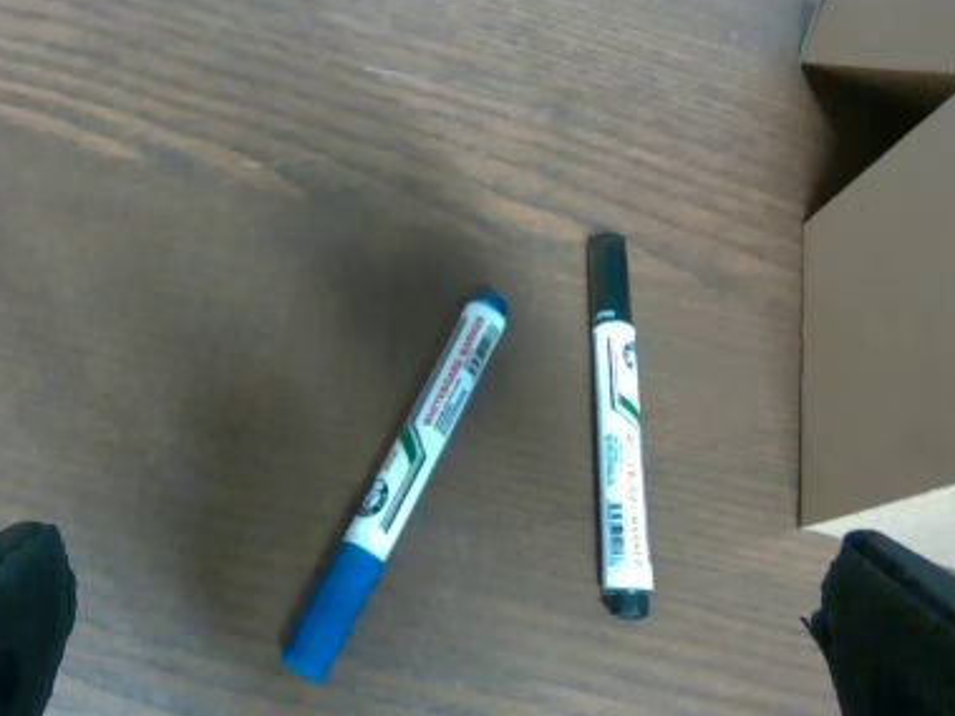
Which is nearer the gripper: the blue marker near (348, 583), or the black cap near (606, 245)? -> the blue marker
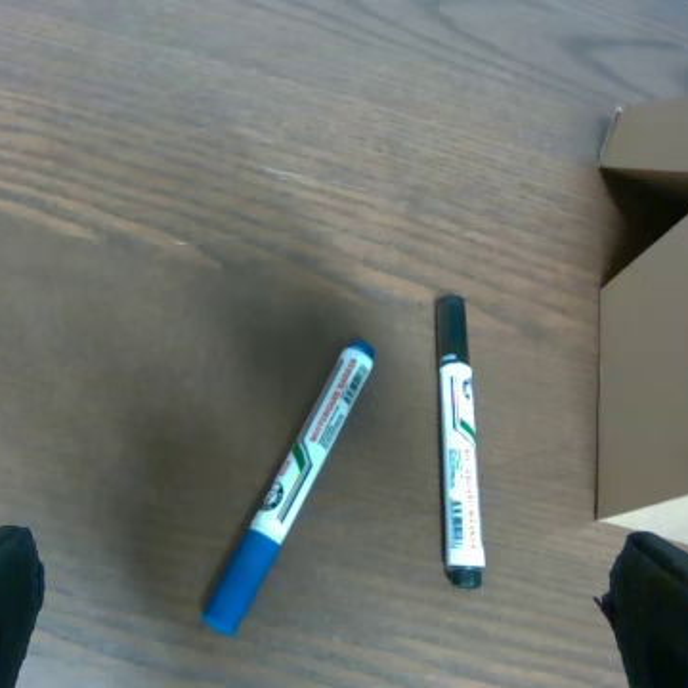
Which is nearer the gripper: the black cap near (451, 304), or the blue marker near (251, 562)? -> the blue marker
